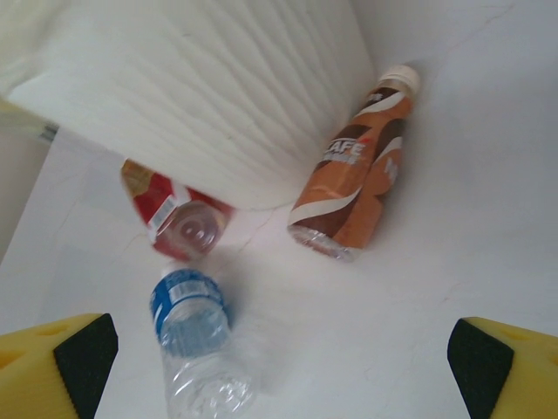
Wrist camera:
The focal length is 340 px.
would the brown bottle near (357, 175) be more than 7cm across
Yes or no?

no

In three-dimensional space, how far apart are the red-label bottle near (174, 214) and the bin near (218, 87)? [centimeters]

15.1cm

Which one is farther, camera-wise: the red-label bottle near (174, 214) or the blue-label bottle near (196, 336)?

the red-label bottle

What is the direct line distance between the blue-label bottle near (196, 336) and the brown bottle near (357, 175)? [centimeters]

17.4cm

